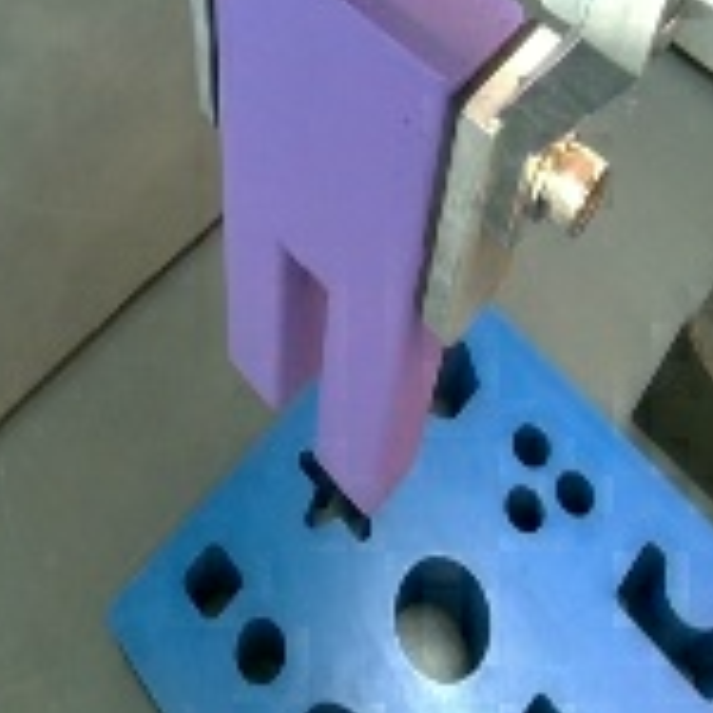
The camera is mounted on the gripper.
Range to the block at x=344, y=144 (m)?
Depth: 0.130 m.
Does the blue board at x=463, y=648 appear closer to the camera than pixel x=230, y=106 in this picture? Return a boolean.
False
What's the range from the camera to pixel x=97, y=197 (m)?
That's 0.429 m.
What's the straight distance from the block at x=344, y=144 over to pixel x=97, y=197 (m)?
Approximately 0.338 m.
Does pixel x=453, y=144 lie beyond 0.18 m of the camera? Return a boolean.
False
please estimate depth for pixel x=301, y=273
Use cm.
It's about 17.0 cm away.
